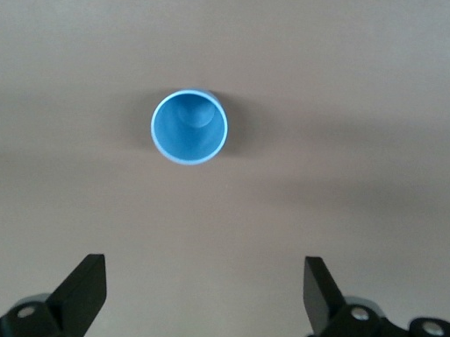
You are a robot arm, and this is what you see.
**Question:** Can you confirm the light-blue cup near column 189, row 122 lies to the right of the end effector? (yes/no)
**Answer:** No.

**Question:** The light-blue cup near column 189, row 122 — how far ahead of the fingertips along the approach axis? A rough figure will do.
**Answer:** About 30 cm, forward only.

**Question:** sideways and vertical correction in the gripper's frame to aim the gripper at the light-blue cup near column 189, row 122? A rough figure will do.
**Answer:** Go 4 cm left and 5 cm up.

